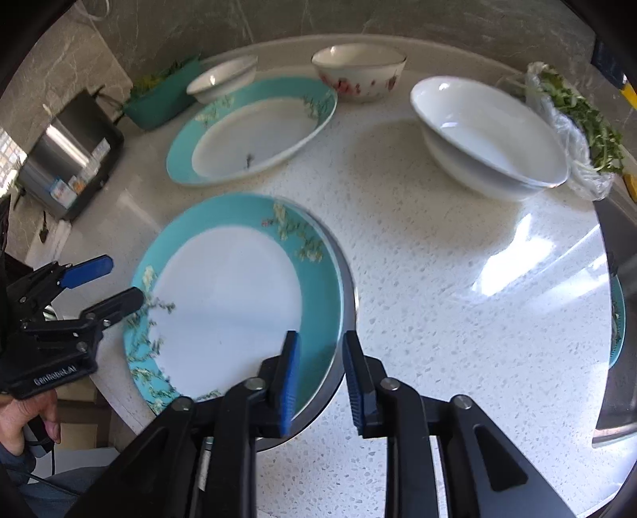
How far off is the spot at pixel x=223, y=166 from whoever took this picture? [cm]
23.2 centimetres
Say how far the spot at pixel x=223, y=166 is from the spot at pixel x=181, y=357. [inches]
7.7 inches
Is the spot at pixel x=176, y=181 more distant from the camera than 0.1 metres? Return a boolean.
True
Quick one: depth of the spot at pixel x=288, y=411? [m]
0.073 metres
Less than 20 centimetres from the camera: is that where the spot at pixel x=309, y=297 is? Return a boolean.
True
